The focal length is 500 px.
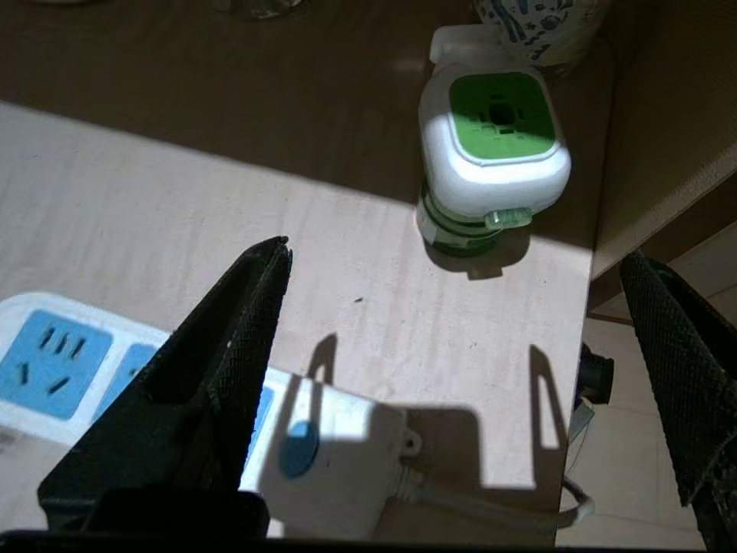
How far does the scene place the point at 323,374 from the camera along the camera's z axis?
0.719ft

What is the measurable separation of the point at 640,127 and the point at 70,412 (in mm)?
283

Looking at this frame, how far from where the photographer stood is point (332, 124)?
0.885 ft

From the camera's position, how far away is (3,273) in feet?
0.813

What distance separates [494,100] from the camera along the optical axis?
17.4cm

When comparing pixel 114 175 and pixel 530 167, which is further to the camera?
pixel 114 175

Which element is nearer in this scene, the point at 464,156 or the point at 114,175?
the point at 464,156

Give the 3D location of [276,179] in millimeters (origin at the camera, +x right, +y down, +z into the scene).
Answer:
(-46, -50, 260)

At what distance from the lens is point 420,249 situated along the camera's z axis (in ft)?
0.795

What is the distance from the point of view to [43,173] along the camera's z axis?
26.8 centimetres

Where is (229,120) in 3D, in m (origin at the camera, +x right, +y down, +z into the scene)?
(-0.074, -0.084, 0.274)

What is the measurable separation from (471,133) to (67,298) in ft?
0.644

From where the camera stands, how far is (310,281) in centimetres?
23.9

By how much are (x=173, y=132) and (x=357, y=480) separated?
20.1 cm

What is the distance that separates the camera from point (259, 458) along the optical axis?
0.204 m
